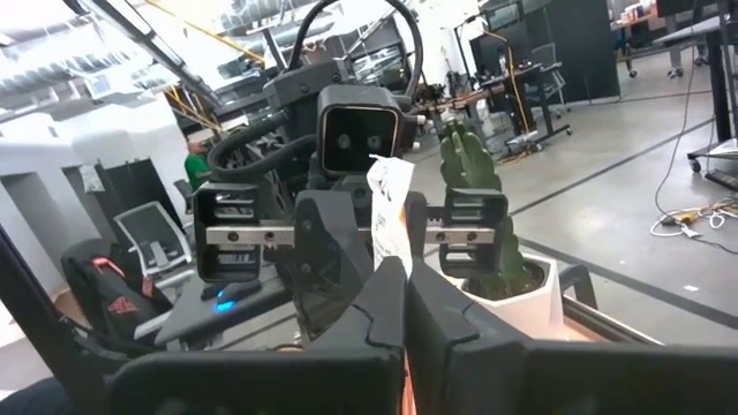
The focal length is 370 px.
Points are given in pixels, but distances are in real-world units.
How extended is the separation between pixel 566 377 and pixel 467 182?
0.447 m

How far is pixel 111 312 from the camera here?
1.639 m

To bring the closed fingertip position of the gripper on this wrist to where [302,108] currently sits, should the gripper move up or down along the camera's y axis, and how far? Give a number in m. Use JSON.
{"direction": "up", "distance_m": 0.092}

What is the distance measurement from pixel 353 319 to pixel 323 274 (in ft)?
0.453

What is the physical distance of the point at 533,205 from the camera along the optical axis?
10.317ft

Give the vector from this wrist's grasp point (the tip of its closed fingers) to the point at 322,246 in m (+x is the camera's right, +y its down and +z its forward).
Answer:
(-0.034, 0.001, 0.093)

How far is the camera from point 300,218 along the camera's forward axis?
0.656ft

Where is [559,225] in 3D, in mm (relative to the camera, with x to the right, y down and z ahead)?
(1391, 111, 2666)

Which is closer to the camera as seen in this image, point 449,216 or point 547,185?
point 449,216

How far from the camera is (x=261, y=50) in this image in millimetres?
5059

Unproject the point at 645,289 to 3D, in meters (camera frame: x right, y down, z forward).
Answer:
(1.335, 0.382, 1.768)

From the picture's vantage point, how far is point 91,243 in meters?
1.924

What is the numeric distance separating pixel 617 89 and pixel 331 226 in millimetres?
6251

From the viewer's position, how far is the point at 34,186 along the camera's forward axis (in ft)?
13.833

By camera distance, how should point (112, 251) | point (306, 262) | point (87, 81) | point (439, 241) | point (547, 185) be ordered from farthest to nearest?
point (87, 81), point (547, 185), point (112, 251), point (439, 241), point (306, 262)

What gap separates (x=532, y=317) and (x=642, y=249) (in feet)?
6.758

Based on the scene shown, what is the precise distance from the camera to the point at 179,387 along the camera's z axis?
0.035 m

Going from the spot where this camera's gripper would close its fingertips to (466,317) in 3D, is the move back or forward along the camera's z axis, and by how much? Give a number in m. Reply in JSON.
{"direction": "back", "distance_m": 0.040}

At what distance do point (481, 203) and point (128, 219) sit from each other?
3.963 metres

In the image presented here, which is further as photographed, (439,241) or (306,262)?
(439,241)

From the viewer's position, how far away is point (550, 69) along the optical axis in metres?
4.800

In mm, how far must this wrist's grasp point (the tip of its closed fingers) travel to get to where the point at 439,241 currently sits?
128

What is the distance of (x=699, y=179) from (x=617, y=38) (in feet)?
13.032

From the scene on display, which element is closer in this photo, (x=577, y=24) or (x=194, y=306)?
(x=194, y=306)

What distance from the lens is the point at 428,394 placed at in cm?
7.6

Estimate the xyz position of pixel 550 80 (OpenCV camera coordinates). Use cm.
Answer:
(246.7, -173.3, 495.5)

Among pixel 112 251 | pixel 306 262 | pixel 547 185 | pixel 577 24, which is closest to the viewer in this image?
pixel 306 262
